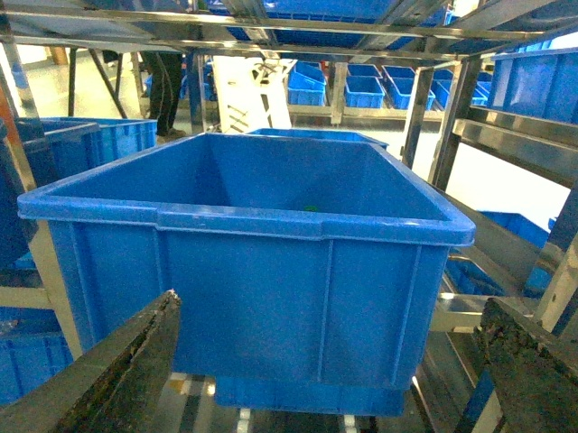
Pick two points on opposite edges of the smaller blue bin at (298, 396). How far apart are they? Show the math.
Actual span ≈ 41.3 cm
Edges: (216, 391), (402, 404)
Span in pixels = √((402 − 216)² + (404 − 391)²) = 186 px
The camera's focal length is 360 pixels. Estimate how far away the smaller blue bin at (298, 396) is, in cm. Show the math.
Distance = focal length × actual span / span in pixels = 360 × 41.3 / 186 = 79.9 cm
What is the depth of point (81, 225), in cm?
28.3
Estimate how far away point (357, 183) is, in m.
0.74
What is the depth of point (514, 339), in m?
0.09
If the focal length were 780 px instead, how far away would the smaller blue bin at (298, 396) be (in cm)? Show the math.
Distance = focal length × actual span / span in pixels = 780 × 41.3 / 186 = 173.2 cm
